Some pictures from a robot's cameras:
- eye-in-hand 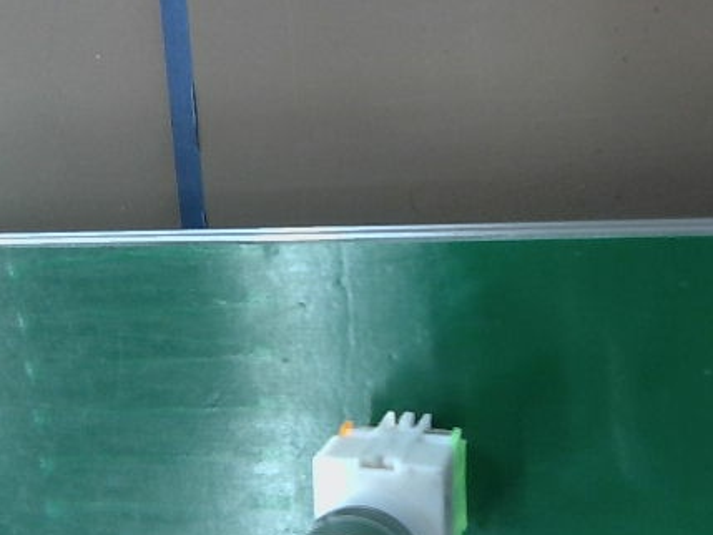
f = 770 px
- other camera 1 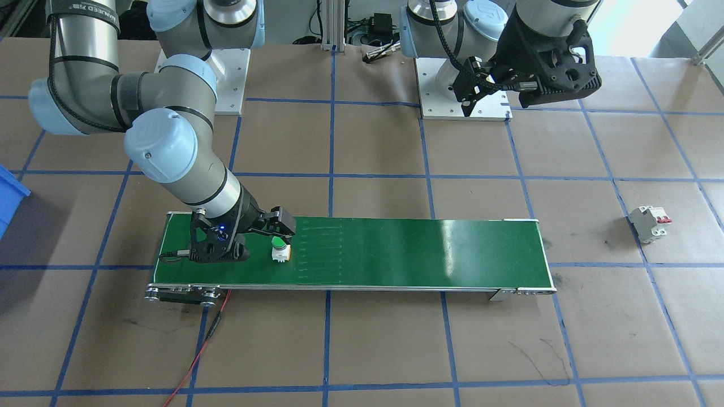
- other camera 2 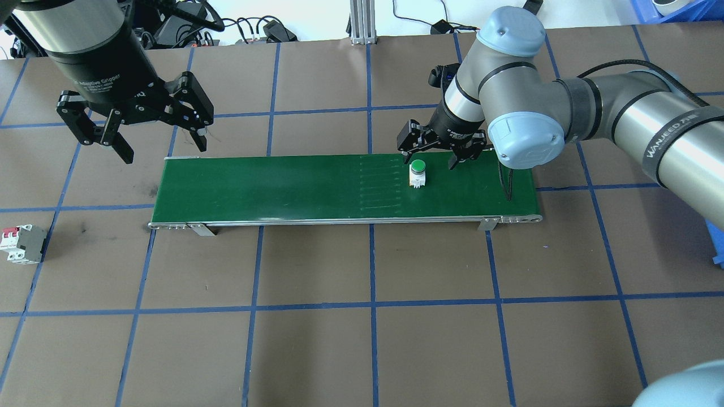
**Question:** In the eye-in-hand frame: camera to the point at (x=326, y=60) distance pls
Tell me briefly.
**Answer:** The depth of the point at (x=326, y=60) is 26.1 cm.

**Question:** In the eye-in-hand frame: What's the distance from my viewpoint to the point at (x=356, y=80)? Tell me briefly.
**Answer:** The point at (x=356, y=80) is at a depth of 25.9 cm.

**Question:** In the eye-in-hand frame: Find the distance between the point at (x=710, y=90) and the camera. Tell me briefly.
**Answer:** The camera sees the point at (x=710, y=90) at a depth of 23.0 cm.

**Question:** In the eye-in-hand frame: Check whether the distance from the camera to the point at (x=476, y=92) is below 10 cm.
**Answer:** No.

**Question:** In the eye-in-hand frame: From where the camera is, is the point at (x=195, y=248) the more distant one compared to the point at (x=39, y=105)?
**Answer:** No.

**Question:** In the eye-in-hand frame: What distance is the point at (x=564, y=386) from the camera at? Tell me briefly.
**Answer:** In camera coordinates, the point at (x=564, y=386) has a depth of 18.9 cm.

